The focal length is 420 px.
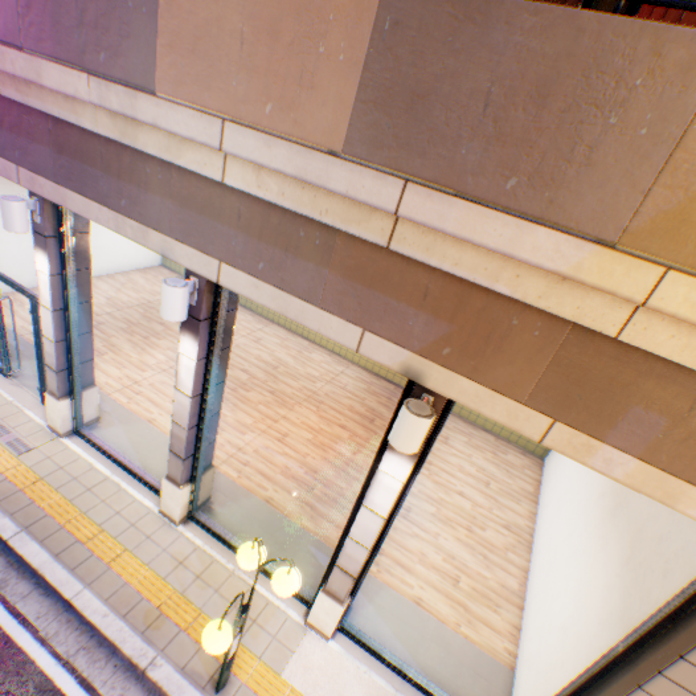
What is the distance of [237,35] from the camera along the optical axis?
3.48m

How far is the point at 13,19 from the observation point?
4.47m

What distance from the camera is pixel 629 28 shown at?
2533mm

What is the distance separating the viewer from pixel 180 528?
21.2 ft

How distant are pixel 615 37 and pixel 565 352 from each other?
1.90 m

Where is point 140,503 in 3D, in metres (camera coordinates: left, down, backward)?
(3.44, 2.59, -6.62)

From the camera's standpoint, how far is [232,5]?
3432 millimetres

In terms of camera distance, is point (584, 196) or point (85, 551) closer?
point (584, 196)

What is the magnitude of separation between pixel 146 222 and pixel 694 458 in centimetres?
552

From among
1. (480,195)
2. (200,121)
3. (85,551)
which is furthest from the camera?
(85,551)

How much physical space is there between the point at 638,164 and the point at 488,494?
26.9 ft

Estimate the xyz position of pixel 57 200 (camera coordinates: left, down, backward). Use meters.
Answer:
(3.76, -1.89, -5.36)

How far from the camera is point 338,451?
9.23 metres

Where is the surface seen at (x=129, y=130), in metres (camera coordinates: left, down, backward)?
(2.25, -2.21, -4.35)

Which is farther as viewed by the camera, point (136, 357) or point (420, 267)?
point (136, 357)

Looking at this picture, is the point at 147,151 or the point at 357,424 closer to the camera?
the point at 147,151

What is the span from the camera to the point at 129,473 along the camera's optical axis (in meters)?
7.06

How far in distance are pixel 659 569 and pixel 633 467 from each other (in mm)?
1826

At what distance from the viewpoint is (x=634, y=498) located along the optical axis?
554 centimetres

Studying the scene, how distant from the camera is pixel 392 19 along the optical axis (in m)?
3.00

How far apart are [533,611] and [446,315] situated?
5.65 m

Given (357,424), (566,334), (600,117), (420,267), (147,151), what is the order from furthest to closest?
(357,424) > (147,151) > (420,267) > (566,334) > (600,117)

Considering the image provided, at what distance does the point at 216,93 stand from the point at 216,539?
19.8 feet
